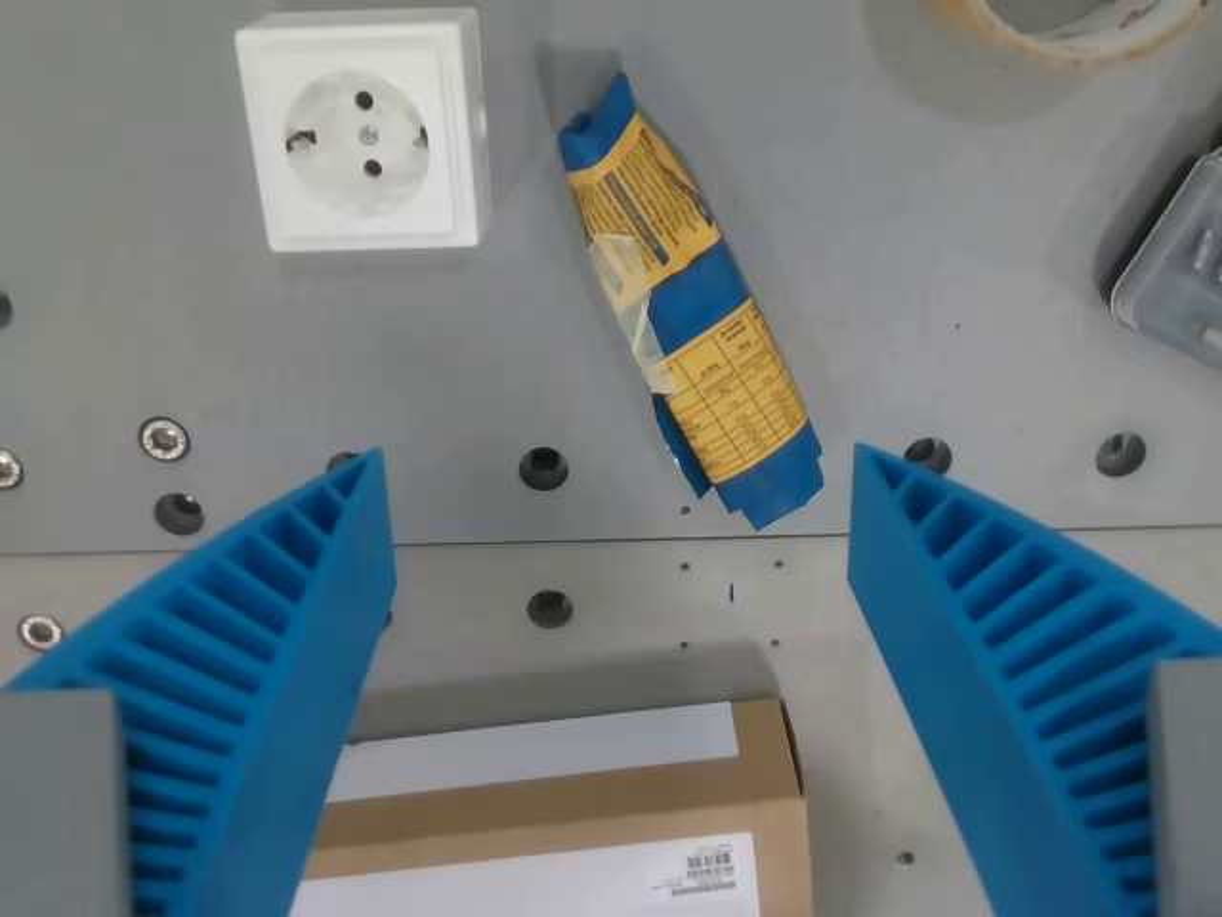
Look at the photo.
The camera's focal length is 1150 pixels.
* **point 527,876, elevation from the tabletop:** 7 centimetres
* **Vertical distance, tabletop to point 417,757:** 2 centimetres
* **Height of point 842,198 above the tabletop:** 0 centimetres
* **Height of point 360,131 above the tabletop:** 3 centimetres
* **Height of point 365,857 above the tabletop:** 6 centimetres
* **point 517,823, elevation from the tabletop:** 6 centimetres
